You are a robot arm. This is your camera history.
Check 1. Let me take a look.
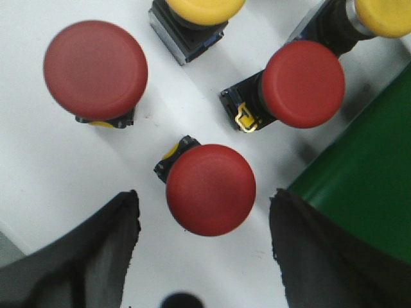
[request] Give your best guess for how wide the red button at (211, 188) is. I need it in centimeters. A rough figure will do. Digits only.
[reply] 4
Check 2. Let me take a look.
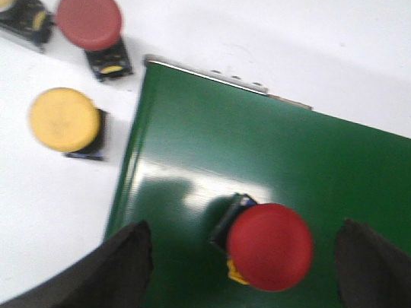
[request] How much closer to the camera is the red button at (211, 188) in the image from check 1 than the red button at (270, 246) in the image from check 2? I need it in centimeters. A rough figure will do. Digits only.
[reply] 3
